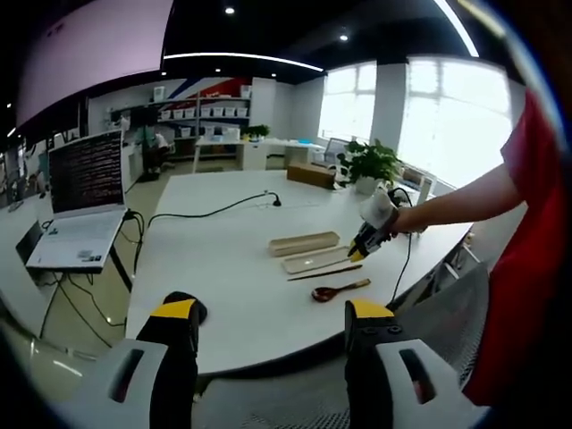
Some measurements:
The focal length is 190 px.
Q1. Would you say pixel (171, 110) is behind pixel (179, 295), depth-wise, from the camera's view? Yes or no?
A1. yes

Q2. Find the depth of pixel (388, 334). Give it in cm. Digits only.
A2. 6.6

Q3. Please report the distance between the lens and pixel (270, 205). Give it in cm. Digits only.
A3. 83.1

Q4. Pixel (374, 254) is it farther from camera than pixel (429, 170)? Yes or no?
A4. no

